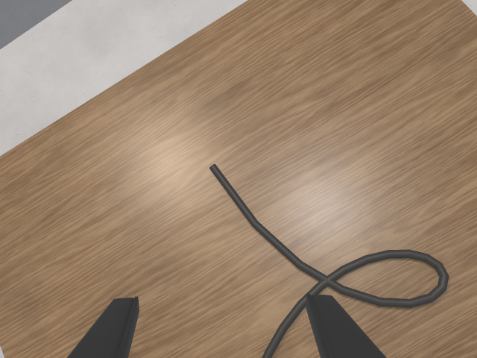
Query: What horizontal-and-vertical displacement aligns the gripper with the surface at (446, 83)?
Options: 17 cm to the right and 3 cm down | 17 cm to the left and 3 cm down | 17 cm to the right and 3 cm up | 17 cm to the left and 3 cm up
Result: 17 cm to the right and 3 cm up
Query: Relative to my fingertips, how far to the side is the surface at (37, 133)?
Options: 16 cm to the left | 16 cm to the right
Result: 16 cm to the left
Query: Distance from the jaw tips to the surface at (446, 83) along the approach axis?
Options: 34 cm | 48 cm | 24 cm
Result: 24 cm
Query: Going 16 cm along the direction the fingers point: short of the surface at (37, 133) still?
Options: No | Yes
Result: Yes
